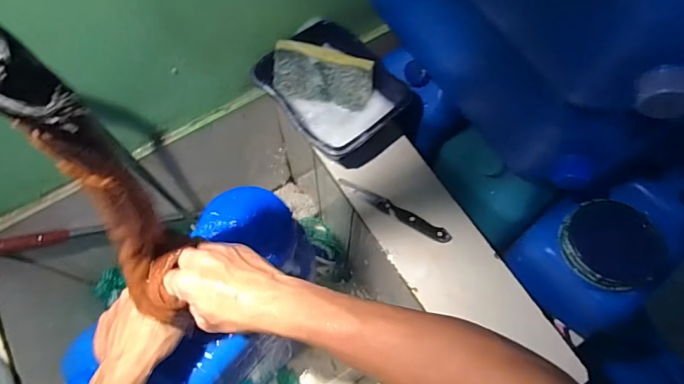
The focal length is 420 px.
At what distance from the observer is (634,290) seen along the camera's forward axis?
1.705 feet

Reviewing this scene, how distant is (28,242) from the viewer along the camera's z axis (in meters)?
0.652

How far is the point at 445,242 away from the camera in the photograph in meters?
0.608

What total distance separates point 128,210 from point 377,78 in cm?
43.5

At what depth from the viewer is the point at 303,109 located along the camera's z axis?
0.661 metres

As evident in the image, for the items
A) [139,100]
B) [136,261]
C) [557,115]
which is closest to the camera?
[136,261]

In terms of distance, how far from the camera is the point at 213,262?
382mm

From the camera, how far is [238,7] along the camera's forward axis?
0.582 m

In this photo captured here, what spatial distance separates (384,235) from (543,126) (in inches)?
10.28

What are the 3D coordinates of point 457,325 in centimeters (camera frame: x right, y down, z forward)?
(8.9, 10.3, 32.6)

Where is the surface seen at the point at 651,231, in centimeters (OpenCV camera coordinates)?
(37.3, 4.8, 51.1)

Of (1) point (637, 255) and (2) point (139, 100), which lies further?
(2) point (139, 100)

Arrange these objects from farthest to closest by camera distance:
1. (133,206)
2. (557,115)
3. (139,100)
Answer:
(139,100) > (557,115) > (133,206)

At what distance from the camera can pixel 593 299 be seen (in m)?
0.550

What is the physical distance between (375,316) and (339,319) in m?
0.030

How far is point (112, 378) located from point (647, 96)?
20.61 inches

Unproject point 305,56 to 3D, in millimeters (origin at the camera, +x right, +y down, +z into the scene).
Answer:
(-55, -200, 626)

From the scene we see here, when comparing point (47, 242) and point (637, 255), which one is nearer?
point (637, 255)

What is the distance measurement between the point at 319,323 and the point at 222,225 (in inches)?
9.45

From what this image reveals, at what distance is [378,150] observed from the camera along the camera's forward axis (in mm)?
674

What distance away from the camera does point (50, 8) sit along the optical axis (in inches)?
15.71

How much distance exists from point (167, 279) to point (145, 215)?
0.244ft

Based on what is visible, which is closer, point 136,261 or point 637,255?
point 136,261
